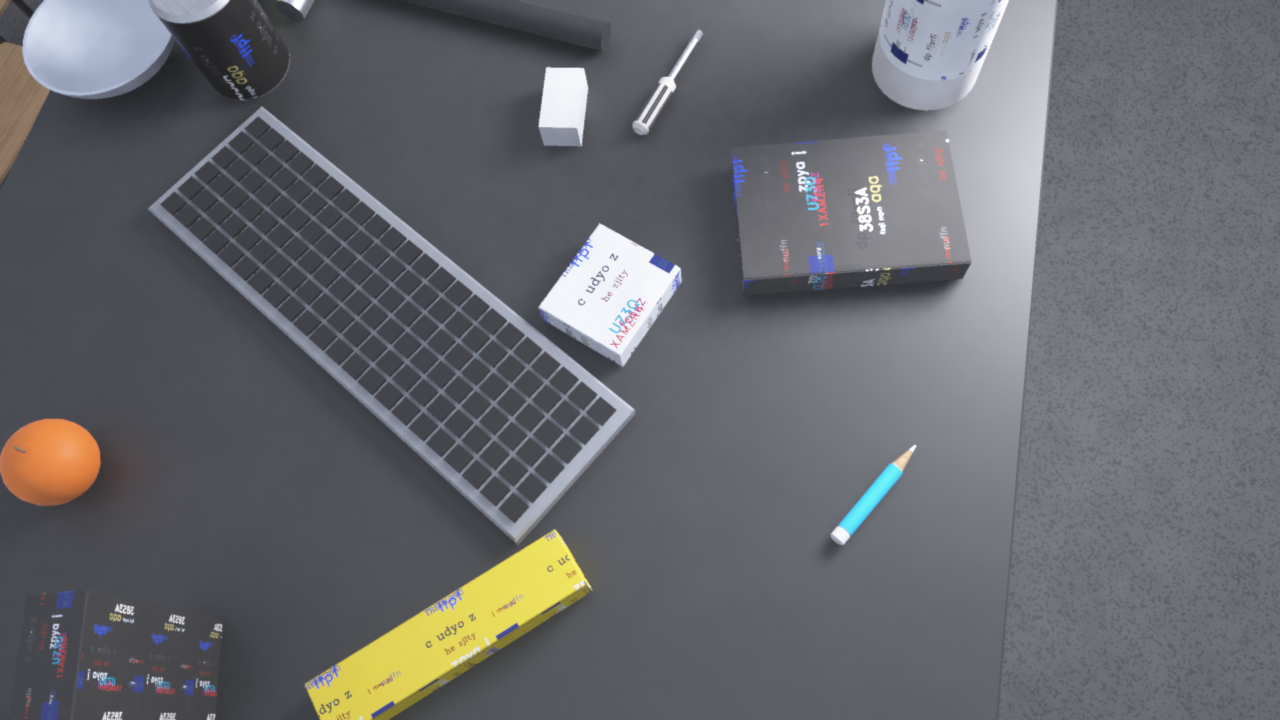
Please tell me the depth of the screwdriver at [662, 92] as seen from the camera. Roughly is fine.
Around 82 cm.
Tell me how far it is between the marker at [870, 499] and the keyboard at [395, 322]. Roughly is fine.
Around 38 cm.
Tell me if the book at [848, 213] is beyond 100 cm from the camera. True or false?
False.
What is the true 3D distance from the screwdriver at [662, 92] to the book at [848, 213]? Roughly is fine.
Around 19 cm.
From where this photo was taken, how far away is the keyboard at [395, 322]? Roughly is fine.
Around 76 cm.
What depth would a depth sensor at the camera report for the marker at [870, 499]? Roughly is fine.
Around 69 cm.
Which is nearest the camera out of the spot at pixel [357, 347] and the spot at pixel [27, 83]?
The spot at pixel [357, 347].
